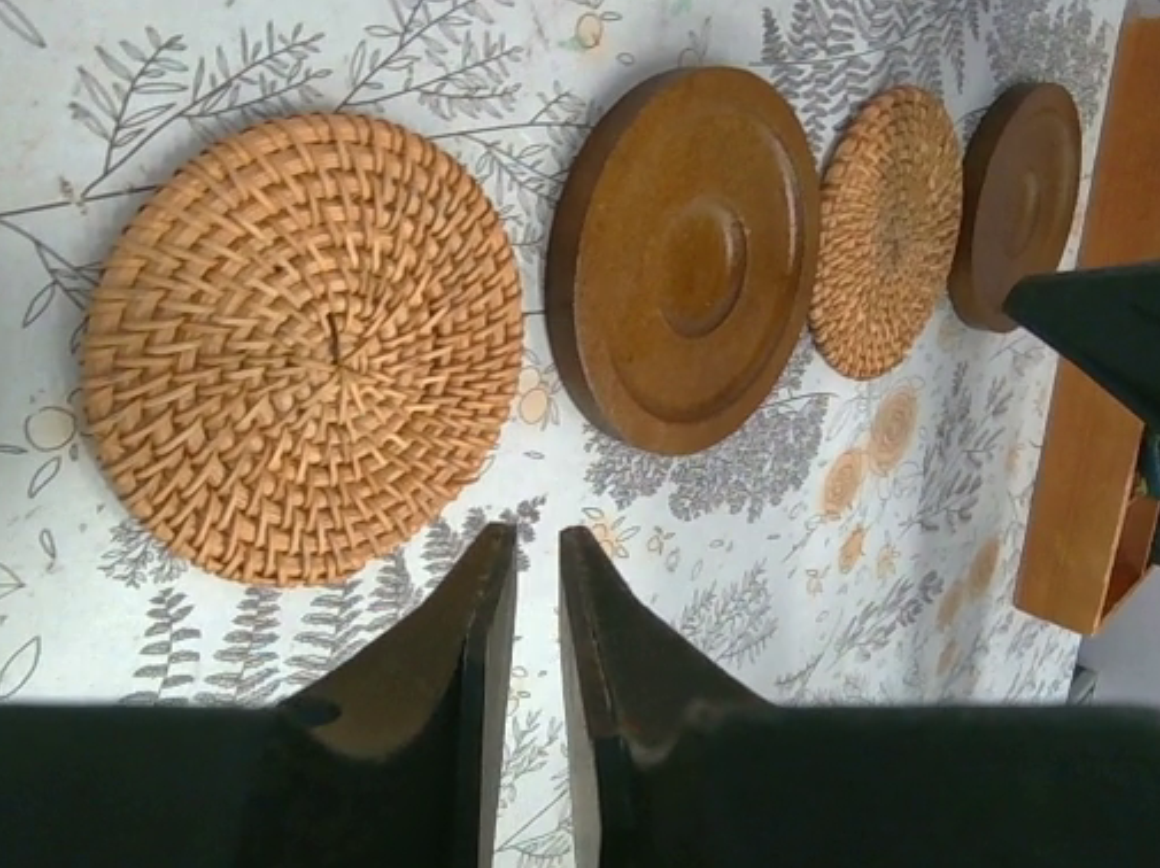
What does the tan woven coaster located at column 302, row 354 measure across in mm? approximately 96 millimeters
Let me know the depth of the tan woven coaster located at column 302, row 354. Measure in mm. approximately 180 millimeters
